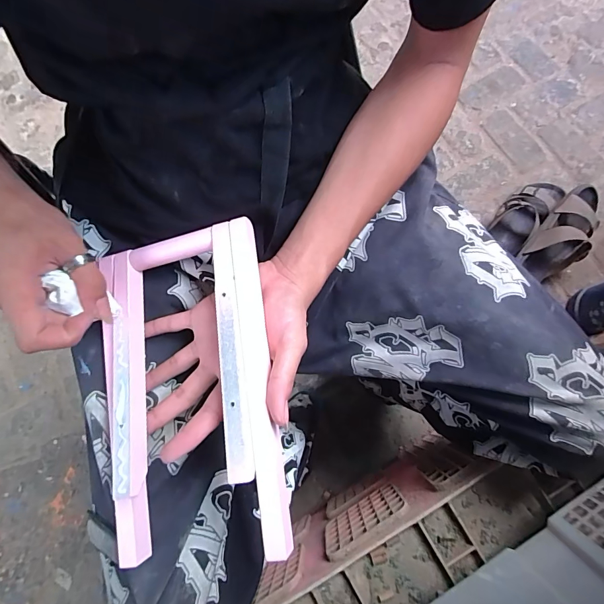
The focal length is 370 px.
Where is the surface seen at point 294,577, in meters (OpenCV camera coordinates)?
(-0.010, 0.355, 0.477)

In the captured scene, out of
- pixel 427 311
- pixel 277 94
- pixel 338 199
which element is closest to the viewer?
pixel 277 94

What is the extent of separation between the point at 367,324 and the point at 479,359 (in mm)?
116

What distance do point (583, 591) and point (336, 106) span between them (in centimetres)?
49.2

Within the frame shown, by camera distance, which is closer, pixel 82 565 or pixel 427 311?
pixel 427 311

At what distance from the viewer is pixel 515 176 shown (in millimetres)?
891

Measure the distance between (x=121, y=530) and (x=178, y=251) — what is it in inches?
8.97

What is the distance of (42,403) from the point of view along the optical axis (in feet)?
2.81

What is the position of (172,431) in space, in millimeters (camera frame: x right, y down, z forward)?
(-115, 115, 329)

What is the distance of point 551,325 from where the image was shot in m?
0.36

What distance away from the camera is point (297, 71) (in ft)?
0.96

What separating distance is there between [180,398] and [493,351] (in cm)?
29.8

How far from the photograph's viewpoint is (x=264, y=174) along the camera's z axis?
324mm

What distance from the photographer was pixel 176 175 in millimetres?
311

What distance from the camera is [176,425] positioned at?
33.0cm

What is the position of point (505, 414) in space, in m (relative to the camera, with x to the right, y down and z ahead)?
(0.209, 0.116, 0.381)

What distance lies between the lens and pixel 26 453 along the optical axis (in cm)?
82.7

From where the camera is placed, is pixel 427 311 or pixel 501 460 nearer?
pixel 427 311

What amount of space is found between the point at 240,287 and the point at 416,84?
226 mm

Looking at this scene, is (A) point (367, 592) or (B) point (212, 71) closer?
(B) point (212, 71)

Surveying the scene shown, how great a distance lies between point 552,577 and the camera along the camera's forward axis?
358 millimetres

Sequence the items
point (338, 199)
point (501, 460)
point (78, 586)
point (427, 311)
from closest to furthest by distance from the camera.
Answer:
point (338, 199), point (427, 311), point (501, 460), point (78, 586)

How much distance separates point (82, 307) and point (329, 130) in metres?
0.26
